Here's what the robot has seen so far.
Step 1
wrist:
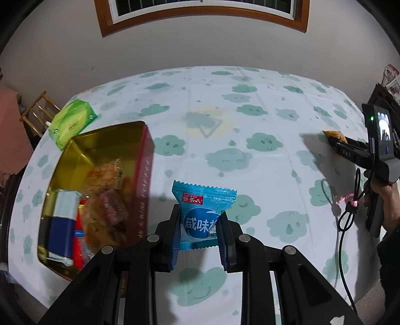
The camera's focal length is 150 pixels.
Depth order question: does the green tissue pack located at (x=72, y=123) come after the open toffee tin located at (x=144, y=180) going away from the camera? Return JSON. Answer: {"estimate": true}
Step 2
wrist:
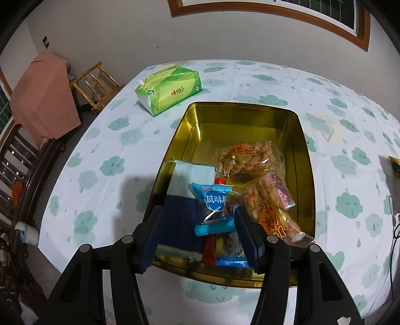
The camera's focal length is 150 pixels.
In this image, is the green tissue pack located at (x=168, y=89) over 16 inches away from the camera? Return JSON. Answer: {"estimate": false}
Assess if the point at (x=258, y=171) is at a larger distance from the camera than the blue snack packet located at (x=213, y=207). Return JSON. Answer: {"estimate": true}
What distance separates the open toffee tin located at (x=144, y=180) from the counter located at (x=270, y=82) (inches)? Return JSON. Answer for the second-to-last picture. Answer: {"estimate_in": 17.4}
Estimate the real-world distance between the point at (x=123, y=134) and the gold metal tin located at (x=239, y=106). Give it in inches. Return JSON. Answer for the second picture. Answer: {"estimate_in": 9.5}
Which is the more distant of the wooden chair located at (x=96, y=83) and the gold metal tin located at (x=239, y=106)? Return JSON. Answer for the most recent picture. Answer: {"estimate": "wooden chair"}
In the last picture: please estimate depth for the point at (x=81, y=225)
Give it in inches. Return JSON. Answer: {"estimate_in": 8.0}
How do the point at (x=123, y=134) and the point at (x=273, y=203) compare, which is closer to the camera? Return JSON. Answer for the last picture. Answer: {"estimate": "point at (x=273, y=203)"}
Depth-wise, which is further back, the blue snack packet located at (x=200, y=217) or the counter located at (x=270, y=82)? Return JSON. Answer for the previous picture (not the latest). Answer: {"estimate": "counter"}
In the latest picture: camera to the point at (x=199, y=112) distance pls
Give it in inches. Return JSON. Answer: {"estimate_in": 9.7}
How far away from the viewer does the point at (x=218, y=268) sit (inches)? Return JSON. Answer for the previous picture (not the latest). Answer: {"estimate_in": 5.9}
